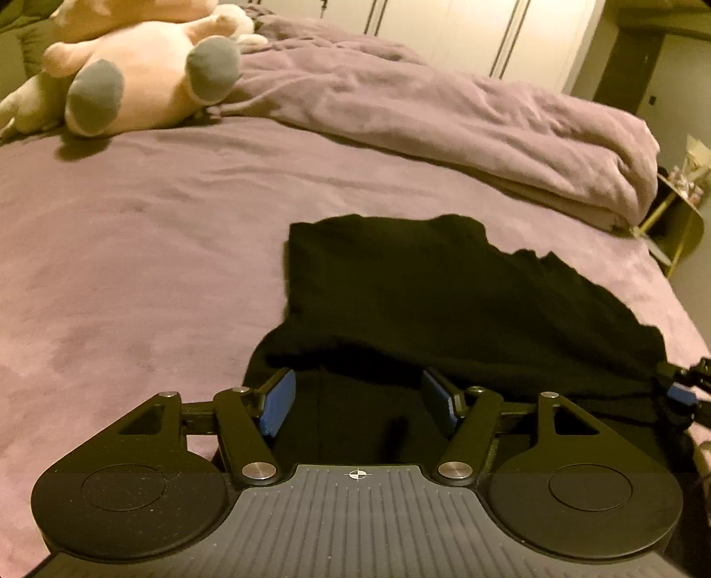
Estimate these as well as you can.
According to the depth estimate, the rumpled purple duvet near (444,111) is 543 mm from the camera.
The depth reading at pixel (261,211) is 309 mm.
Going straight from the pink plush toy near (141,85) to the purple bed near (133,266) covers 353 mm.
